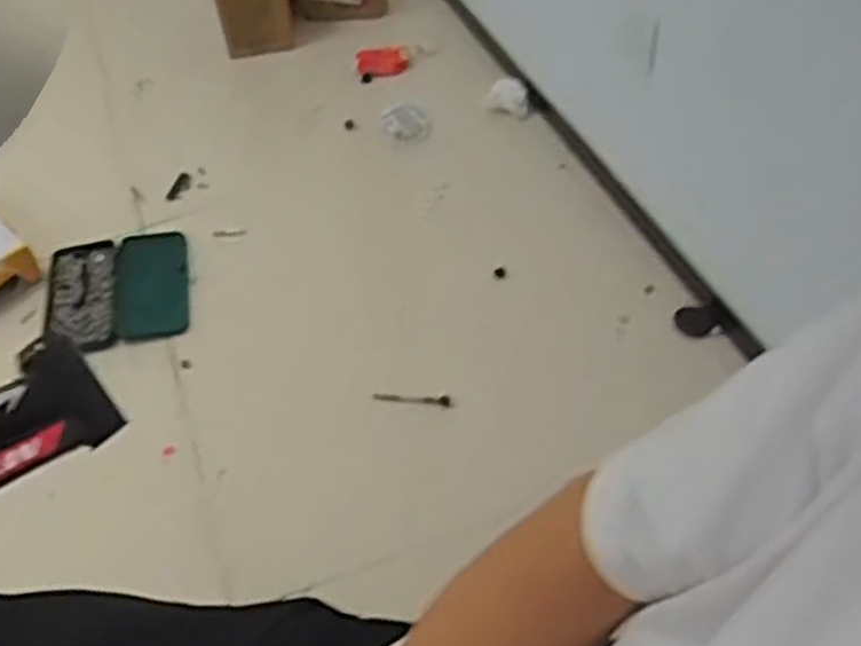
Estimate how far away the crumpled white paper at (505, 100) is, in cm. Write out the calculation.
Endpoints: (484, 100), (530, 100)
Actual size ~ 9.2 cm
Apparent size = 530 - 484 = 46 px
Focal length ~ 910 px
Distance from the camera = focal length * actual size / apparent size = 910 * 9.2 / 46 = 182.0 cm
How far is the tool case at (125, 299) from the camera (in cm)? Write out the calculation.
Endpoints: (46, 292), (190, 292)
Actual size ~ 24.7 cm
Apparent size = 190 - 46 = 144 px
Distance from the camera = focal length * actual size / apparent size = 910 * 24.7 / 144 = 156.1 cm
